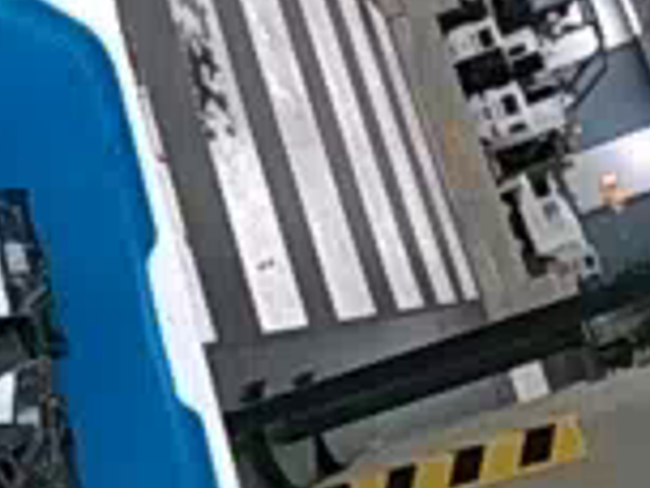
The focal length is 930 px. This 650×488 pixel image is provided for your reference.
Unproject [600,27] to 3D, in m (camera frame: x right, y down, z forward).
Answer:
(2.862, -2.240, 9.322)

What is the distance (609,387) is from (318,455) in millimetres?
882

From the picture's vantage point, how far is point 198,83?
293.6cm

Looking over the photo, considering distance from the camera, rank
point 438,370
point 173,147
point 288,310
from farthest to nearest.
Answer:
point 288,310
point 173,147
point 438,370

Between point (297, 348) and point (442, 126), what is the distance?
477.3cm

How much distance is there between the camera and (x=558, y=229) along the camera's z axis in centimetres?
956.8

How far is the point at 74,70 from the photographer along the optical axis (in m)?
0.48

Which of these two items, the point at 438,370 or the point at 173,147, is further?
the point at 173,147

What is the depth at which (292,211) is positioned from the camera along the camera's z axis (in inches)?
133.90

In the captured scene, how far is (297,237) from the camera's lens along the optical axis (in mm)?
3344

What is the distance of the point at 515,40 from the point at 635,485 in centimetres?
778.6

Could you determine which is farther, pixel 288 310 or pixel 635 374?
pixel 288 310

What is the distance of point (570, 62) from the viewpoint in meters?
9.69

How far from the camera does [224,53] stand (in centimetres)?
321.0

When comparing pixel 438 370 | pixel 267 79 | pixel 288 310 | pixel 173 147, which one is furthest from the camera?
pixel 267 79

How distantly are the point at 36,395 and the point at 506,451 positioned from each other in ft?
7.09

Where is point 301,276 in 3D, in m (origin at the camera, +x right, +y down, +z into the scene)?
(-0.078, 0.106, 3.287)

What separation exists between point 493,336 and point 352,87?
3471mm

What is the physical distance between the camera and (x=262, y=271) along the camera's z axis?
9.677ft

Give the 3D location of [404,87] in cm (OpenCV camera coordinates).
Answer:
(58.6, -115.3, 673.7)

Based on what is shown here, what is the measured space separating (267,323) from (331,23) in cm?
268.5

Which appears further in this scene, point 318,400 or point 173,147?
point 173,147

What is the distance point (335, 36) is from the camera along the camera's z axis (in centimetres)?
505.8
